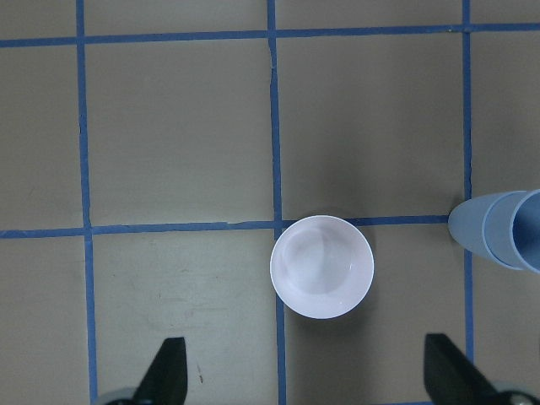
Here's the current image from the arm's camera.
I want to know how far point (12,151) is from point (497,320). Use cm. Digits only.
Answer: 65.1
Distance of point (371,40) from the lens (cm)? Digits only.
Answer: 48.9
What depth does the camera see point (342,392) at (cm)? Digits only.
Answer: 49.9
